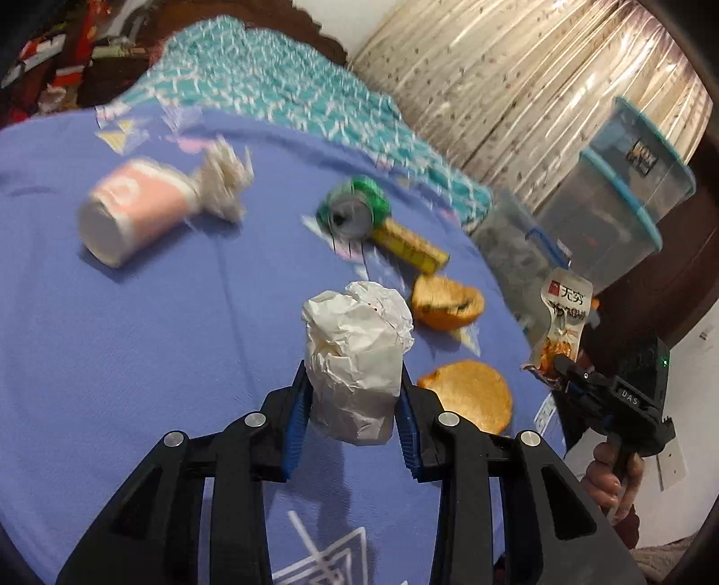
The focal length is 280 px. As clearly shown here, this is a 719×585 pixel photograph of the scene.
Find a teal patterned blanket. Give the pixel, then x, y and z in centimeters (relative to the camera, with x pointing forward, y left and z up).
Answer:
[279, 85], at (87.7, 31.2, 92.2)

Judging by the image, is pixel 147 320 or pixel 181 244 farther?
pixel 181 244

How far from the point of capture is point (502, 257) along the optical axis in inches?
27.20

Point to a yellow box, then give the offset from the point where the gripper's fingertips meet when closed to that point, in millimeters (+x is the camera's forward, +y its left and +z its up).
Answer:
(411, 245), offset (209, -75, 107)

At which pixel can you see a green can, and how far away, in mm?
[354,209], 314 mm

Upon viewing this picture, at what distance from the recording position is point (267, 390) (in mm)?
169

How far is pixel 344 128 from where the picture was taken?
2.335 feet

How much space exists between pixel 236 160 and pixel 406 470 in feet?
0.988

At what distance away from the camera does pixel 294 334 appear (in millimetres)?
209

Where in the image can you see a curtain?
[516,76]

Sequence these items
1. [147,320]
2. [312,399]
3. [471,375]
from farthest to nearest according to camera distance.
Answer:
[471,375] > [147,320] > [312,399]

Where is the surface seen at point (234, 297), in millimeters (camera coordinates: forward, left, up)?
(197, 90, 4)

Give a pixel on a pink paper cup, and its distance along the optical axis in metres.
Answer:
(130, 211), 0.131 metres

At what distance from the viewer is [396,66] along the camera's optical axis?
1.454m

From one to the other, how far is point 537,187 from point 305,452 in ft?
4.833

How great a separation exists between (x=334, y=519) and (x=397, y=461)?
7.1cm

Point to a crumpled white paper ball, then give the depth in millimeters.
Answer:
(359, 355), 91 millimeters

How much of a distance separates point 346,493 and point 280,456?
4.93 inches

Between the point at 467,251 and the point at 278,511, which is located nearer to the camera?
the point at 278,511

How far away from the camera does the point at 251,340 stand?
18.4 centimetres

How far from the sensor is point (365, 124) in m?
0.965

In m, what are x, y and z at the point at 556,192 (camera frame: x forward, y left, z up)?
(0.586, -0.585, 0.317)

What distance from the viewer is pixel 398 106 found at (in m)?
1.523
